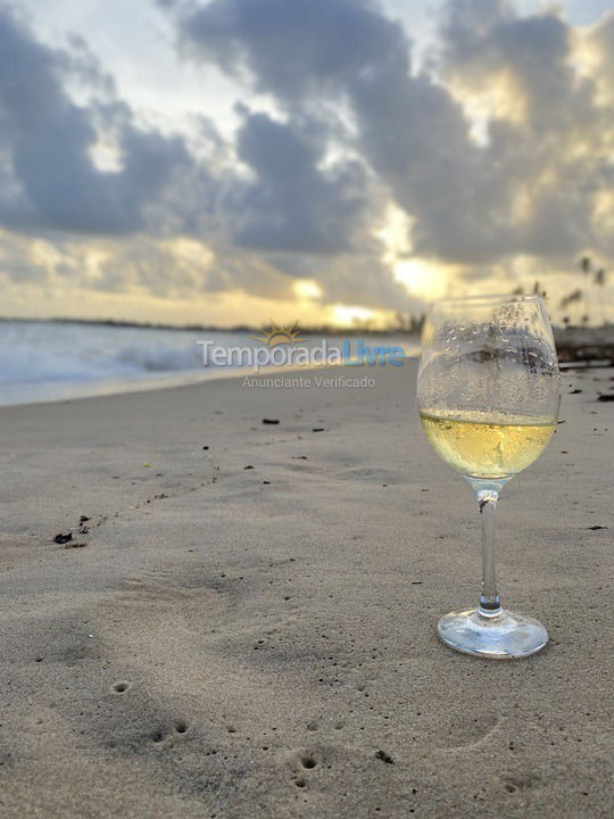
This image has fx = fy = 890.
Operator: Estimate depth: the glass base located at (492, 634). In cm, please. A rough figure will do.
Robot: ~51 cm
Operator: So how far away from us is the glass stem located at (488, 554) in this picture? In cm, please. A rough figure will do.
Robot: ~52 cm
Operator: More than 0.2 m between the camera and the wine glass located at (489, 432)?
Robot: Yes
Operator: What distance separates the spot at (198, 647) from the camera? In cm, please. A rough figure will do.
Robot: ~52 cm
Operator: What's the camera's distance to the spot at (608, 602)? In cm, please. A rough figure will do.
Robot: ~56 cm
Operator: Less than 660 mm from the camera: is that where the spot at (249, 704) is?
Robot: Yes
